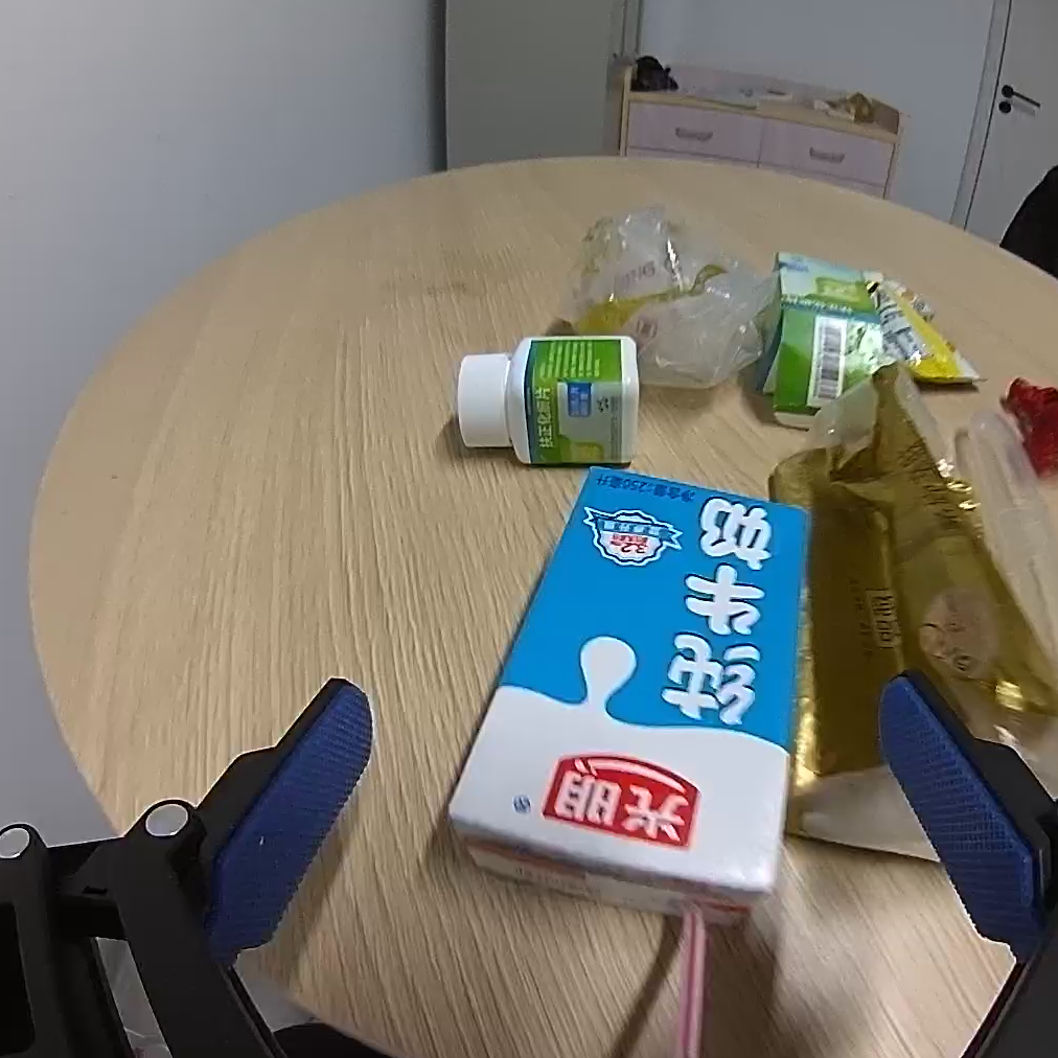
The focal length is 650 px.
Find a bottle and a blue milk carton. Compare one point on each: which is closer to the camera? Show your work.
Bottle: pixel (562, 398), depth ~ 22.2 cm
Blue milk carton: pixel (626, 766), depth ~ 11.9 cm
Compare the depths: 11.9 < 22.2
Closer: blue milk carton
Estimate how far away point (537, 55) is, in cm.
113.5
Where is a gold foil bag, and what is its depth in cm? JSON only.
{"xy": [904, 587], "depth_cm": 15.1}
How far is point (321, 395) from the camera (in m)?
0.279
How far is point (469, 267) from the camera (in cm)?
39.9
